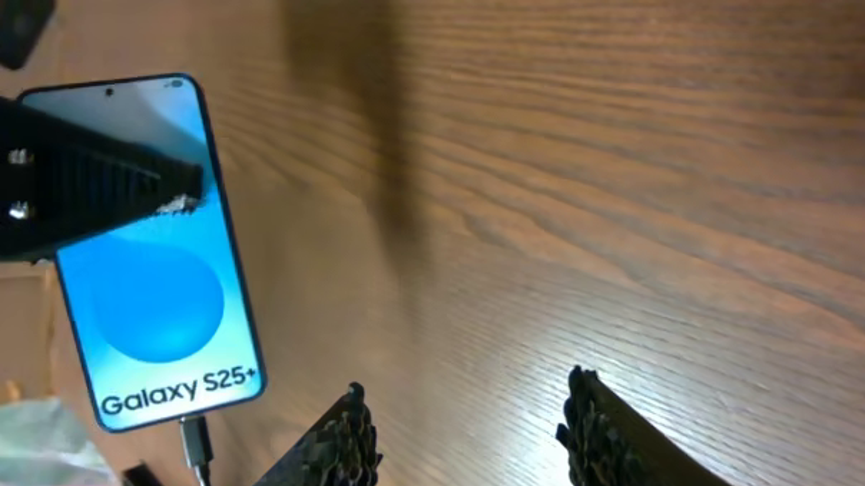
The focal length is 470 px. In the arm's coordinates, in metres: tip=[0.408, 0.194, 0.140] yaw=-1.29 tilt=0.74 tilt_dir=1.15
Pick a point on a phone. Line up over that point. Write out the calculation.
Phone: at (151, 274)
Where the gripper would land: (637, 338)
Error right in the picture: about -0.178 m
Error up in the picture: about 0.028 m
Picture right, in the arm's axes = (cos(yaw), sin(yaw)) = (cos(-1.29), sin(-1.29)) = (0.277, -0.961)
Picture up, in the arm's axes = (-sin(yaw), cos(yaw)) = (0.961, 0.277)
Move = error right * picture right + error up * picture up = -0.178 * (0.277, -0.961) + 0.028 * (0.961, 0.277) = (-0.022, 0.179) m
Goal = tip + move = (0.408, 0.194) + (-0.022, 0.179) = (0.386, 0.373) m
Length of the move = sqrt((-0.022)^2 + 0.179^2) = 0.180 m
Lined up before the move (within 0.02 m)? 0.180 >= 0.02, so no
